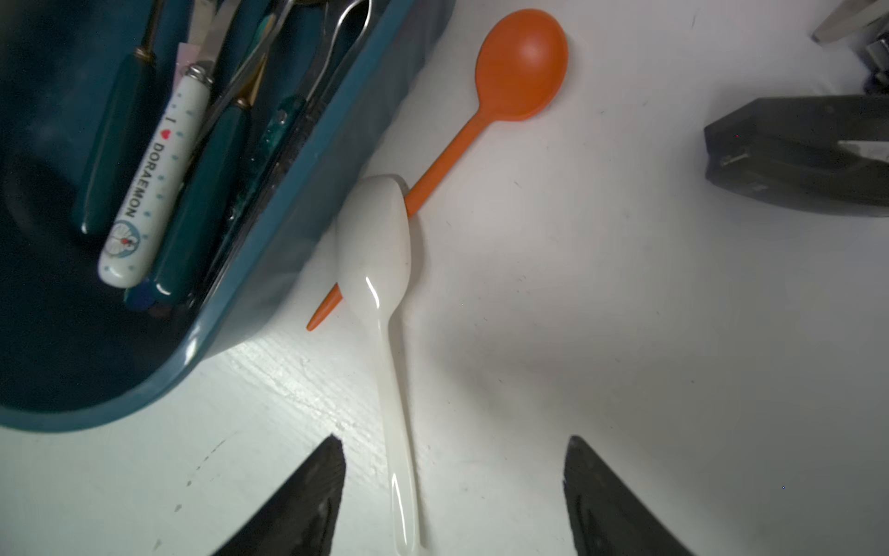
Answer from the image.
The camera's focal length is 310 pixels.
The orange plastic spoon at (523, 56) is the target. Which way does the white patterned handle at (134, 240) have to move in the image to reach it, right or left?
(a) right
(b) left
(a) right
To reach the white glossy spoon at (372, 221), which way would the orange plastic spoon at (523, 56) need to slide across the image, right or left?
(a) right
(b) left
(b) left
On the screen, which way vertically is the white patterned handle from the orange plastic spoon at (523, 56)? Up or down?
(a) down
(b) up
(a) down
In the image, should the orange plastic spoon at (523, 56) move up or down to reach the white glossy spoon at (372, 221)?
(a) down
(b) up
(a) down
